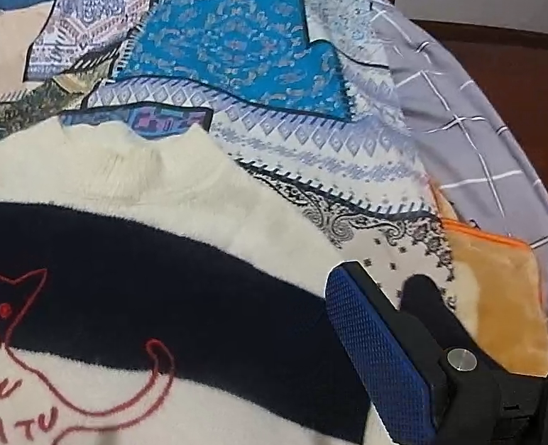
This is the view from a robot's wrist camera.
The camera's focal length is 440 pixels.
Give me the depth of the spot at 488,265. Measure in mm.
About 361 millimetres.
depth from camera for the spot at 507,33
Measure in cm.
About 157.6 centimetres.
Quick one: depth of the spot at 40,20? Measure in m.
About 0.546 metres.
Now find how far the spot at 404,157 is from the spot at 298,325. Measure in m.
About 0.221 metres.
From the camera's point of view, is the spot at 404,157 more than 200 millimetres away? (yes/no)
Yes.
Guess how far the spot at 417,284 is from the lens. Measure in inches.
About 10.9 inches.
